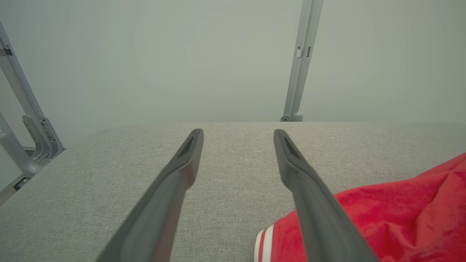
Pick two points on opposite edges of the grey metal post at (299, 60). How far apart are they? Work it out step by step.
Physical span ~ 6.8 cm
Opposite edges: (292, 59), (310, 62)
Span in the image = sqrt((310 - 292)**2 + (62 - 59)**2) = 18 px
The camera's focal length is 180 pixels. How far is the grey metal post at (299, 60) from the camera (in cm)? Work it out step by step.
Distance = focal length * physical span / span in the image = 180 * 6.8 / 18 = 68.0 cm
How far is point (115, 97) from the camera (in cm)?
66.3
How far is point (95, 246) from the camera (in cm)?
17.5
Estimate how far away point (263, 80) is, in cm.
65.3
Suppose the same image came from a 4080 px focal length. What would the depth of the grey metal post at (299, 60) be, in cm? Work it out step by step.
Distance = focal length * physical span / span in the image = 4080 * 6.8 / 18 = 1541.3 cm
